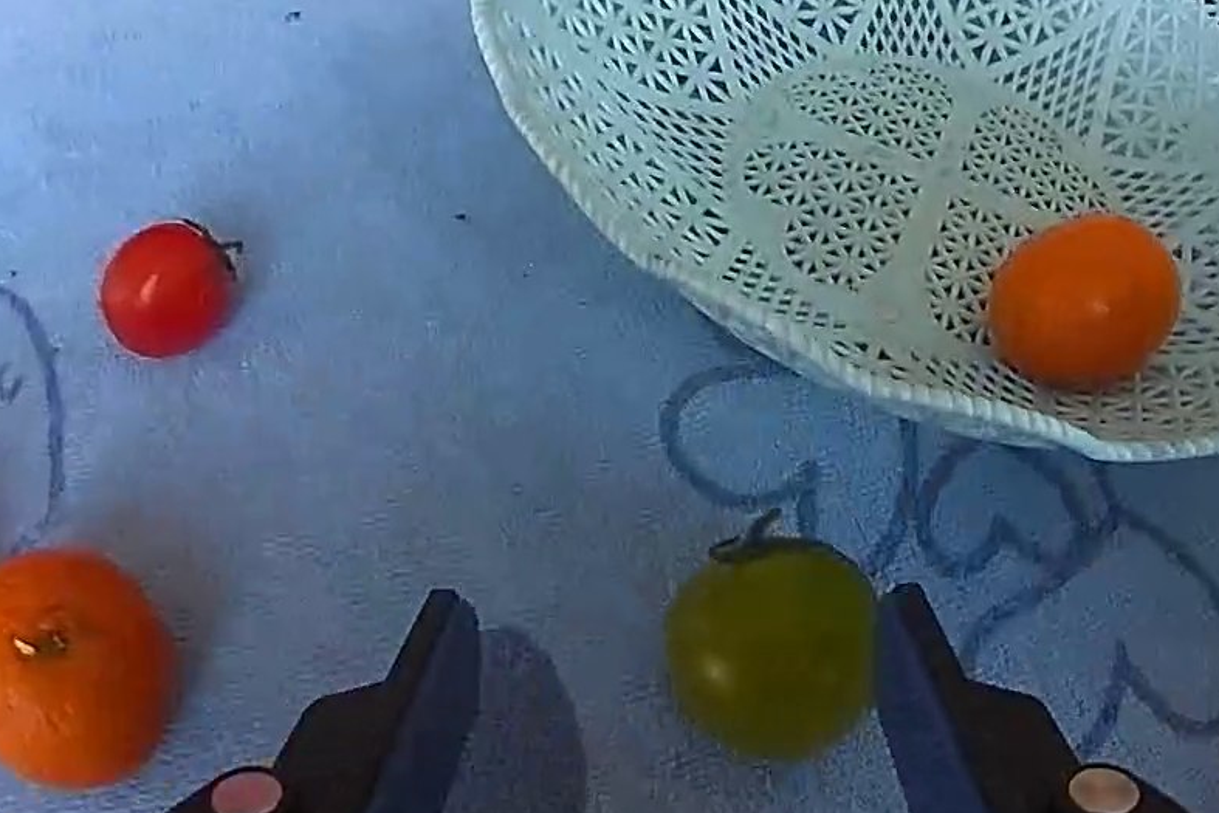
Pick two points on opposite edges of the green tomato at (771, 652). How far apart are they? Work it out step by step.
True size ~ 3.3 cm
Edge pixels: (715, 738), (838, 553)
Size in pixels = sqrt((838 - 715)**2 + (738 - 553)**2) = 222 px
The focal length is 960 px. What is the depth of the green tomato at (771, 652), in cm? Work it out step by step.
Depth = focal length * true size / size in pixels = 960 * 3.3 / 222 = 14.3 cm
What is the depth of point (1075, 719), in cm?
15.5
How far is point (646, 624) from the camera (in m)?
0.161
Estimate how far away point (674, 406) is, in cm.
18.7
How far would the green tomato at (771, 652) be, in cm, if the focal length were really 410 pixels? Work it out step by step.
Depth = focal length * true size / size in pixels = 410 * 3.3 / 222 = 6.1 cm
